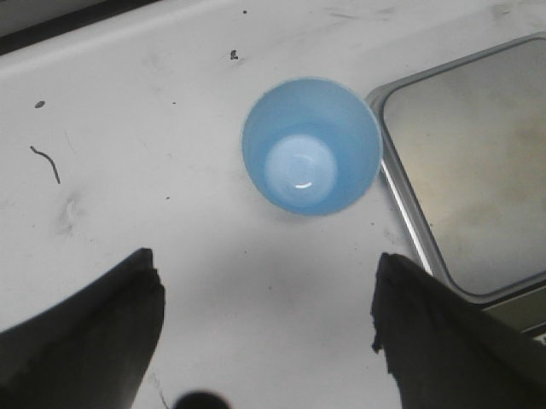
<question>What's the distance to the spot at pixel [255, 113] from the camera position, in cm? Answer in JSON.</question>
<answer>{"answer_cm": 23.4}</answer>
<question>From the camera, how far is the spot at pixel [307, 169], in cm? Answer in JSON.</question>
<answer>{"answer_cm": 30.3}</answer>
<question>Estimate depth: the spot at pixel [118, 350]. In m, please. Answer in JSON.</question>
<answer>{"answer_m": 0.086}</answer>
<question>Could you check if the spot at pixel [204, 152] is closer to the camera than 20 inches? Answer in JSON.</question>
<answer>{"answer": true}</answer>
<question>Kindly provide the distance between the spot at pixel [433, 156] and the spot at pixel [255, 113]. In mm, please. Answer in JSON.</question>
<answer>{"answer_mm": 117}</answer>
